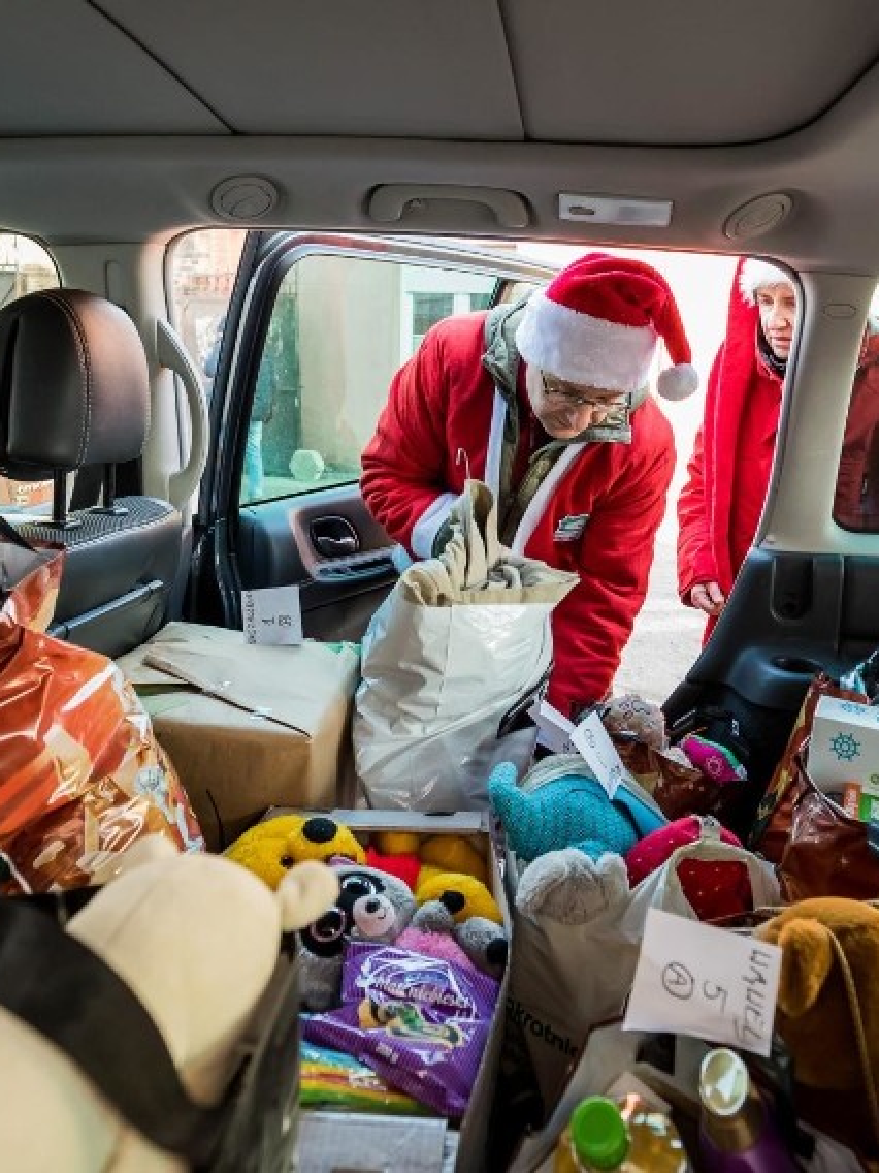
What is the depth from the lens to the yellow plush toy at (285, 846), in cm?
154.5
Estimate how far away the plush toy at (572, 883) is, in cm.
133.3
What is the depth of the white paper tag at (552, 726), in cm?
185.3
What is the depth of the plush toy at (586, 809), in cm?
164.5
